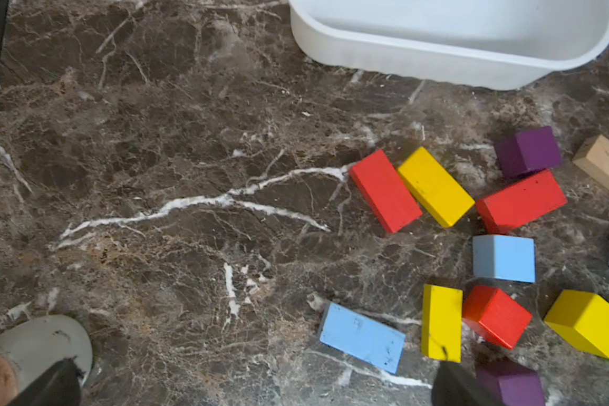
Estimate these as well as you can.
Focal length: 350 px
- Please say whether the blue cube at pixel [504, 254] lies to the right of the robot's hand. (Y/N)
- Y
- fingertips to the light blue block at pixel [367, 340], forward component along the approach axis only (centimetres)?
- 12.5 centimetres
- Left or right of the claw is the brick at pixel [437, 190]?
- right
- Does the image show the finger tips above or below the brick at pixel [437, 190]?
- below
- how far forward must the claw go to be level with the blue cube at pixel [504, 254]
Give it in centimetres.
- 14.7 centimetres
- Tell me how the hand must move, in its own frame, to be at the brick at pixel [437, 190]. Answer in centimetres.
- right by 14.6 centimetres; down by 4.8 centimetres; forward by 18.9 centimetres
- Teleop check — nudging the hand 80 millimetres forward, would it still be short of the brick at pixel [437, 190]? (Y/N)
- Y
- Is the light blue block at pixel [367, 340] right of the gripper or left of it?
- right
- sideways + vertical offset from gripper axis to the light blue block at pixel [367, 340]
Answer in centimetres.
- right by 8.3 centimetres; down by 13.4 centimetres
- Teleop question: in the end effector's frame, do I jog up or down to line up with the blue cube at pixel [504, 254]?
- down
